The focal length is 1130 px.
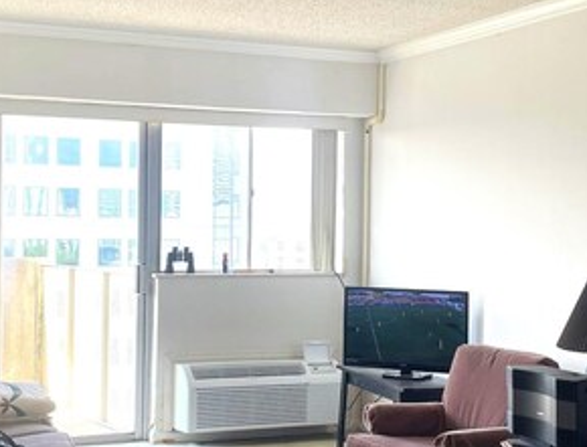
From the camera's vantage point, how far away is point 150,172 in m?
7.43

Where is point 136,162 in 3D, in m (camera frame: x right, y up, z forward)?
(-1.00, 0.38, 7.43)

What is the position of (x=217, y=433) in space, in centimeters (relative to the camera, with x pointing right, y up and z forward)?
(-49, -137, 736)

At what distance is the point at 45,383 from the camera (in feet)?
23.5

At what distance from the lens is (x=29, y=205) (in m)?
7.18

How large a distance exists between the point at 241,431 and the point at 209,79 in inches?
89.4

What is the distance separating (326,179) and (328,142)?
251 mm

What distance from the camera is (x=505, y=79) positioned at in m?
6.12

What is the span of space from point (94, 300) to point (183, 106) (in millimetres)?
1358

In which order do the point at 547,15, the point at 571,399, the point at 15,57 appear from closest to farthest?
the point at 571,399 → the point at 547,15 → the point at 15,57

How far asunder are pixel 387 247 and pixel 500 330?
1581 mm

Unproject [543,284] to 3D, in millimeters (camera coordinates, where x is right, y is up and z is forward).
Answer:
(1274, -307, 5678)

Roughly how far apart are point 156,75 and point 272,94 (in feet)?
2.51

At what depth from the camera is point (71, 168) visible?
288 inches

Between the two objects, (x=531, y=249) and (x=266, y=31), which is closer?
(x=531, y=249)

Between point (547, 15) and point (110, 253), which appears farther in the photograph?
point (110, 253)

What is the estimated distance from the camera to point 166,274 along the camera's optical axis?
7401 mm

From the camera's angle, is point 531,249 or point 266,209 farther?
point 266,209

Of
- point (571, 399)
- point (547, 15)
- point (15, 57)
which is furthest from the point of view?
point (15, 57)

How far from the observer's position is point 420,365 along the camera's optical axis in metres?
6.45

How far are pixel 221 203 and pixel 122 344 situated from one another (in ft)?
3.74

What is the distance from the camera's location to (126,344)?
7438 mm

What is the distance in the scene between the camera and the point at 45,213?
721 centimetres
